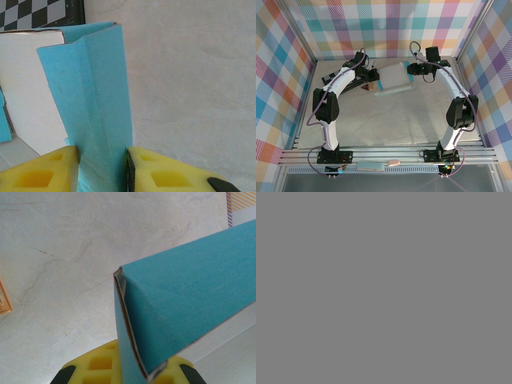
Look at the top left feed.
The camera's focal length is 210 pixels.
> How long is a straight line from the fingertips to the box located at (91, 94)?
About 1.4 inches from the box located at (91, 94).
